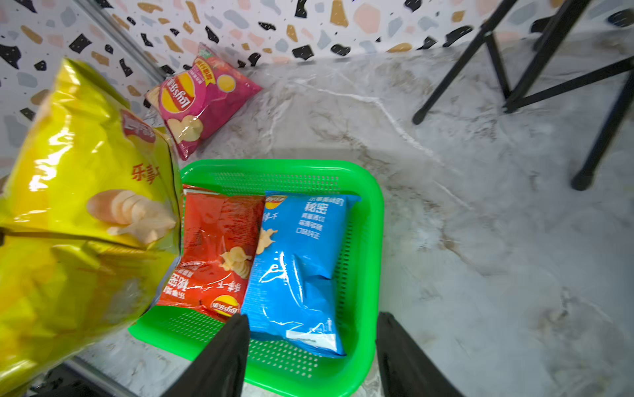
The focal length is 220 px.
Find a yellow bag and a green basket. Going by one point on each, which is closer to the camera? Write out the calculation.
Yellow bag: at (91, 207), depth ≈ 15.0 cm
Green basket: at (285, 370), depth ≈ 25.4 cm
Depths: 15.0 < 25.4
Closer to the camera: yellow bag
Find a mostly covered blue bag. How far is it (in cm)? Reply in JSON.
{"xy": [289, 299], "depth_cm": 28.5}
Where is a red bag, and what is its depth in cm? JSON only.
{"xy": [205, 287], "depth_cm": 33.1}
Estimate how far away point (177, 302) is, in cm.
33.9
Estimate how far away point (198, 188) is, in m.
0.405
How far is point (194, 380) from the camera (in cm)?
6.0
